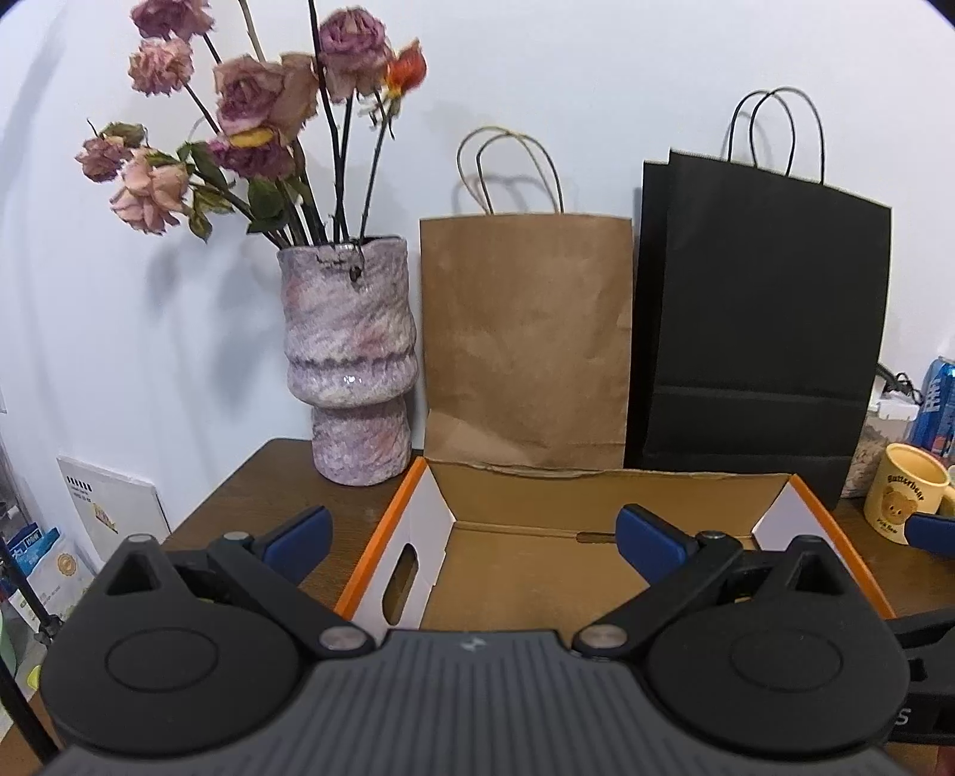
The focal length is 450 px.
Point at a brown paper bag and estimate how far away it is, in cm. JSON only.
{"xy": [529, 300], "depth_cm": 40.1}
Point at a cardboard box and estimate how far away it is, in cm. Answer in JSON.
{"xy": [505, 551], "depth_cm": 35.3}
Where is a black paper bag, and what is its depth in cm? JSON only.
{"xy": [761, 292], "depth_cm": 31.6}
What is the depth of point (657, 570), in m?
0.106
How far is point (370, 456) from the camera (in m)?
0.433
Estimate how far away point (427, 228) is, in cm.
41.5
